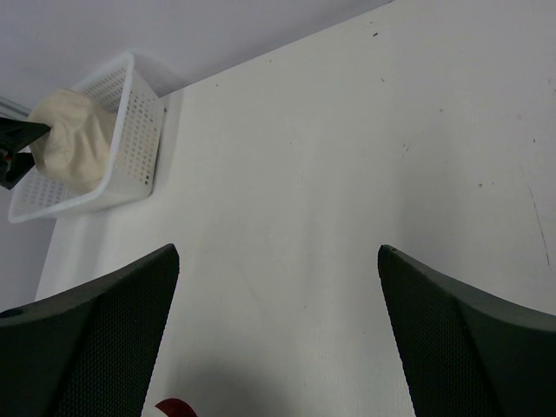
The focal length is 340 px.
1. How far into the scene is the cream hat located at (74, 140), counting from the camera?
52.7 centimeters.
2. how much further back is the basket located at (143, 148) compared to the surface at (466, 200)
25.6 centimeters.
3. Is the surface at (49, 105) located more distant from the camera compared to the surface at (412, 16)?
Yes.
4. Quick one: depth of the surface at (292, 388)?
35.4 centimeters.
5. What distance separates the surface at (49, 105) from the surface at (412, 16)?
56.3 centimeters.
